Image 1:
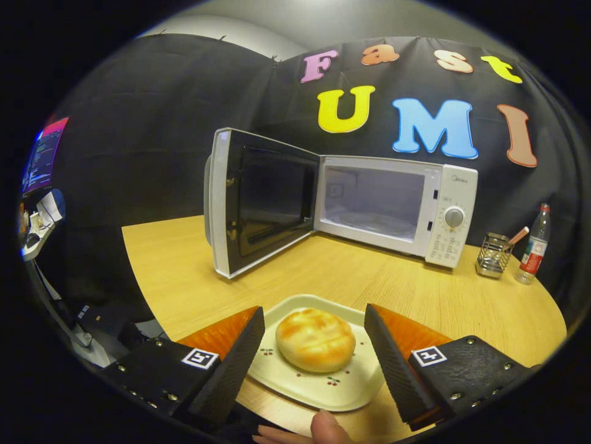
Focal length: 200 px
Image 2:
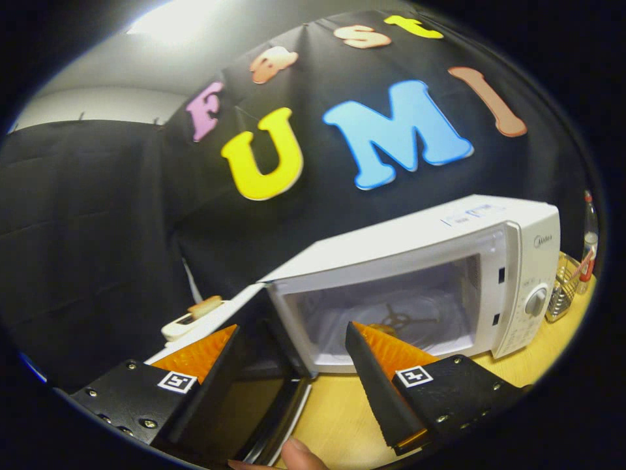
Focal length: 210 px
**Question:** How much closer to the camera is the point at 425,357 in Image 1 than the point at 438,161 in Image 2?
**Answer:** 0.369 meters

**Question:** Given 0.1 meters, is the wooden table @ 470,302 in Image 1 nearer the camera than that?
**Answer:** No

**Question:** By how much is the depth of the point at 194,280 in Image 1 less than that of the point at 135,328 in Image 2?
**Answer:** 0.210 meters

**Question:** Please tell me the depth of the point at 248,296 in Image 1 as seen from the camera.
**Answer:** 0.261 meters

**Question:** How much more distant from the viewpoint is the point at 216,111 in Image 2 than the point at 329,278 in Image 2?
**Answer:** 0.438 meters

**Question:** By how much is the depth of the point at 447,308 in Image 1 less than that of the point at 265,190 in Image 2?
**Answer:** 0.420 meters

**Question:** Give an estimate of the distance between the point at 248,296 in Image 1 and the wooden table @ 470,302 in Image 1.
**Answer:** 0.358 meters

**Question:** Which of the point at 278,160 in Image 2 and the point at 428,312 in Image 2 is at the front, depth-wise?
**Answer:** The point at 428,312 in Image 2

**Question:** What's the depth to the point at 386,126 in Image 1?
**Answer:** 0.666 meters

